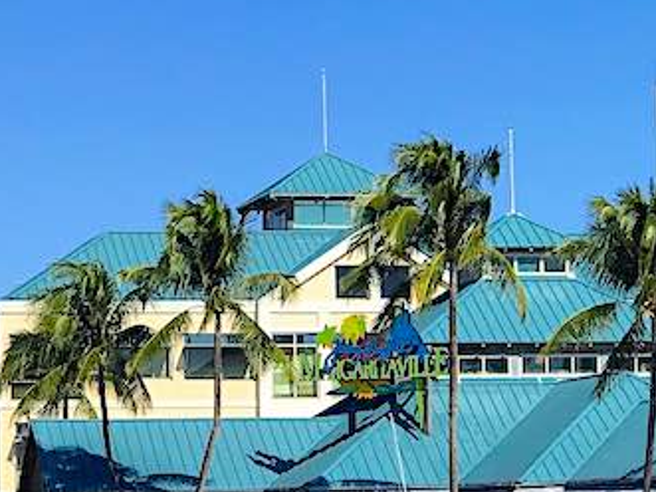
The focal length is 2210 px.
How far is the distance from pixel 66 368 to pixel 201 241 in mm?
6685

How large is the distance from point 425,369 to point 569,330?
9.77 m

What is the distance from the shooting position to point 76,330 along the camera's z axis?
78.2m

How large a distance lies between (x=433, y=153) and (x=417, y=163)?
2.00ft

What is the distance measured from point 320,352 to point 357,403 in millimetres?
2290

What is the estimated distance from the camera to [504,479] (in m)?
72.1

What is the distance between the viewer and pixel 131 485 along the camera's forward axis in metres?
78.4

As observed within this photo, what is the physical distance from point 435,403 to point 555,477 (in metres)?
8.41

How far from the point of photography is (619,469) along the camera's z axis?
68.7 m

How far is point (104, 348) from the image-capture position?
76490 millimetres

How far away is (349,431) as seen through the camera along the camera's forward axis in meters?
77.7

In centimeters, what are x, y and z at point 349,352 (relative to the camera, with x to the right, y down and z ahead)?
(74, 362, 7547)

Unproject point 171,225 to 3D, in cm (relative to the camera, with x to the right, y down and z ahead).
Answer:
(-534, -71, 7521)

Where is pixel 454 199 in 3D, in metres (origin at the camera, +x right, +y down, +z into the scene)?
(3.95, -1.45, 69.42)

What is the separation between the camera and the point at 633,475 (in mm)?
67386

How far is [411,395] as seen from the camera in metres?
77.5

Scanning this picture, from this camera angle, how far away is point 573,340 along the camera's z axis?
77.2m

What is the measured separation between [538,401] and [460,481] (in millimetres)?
6732
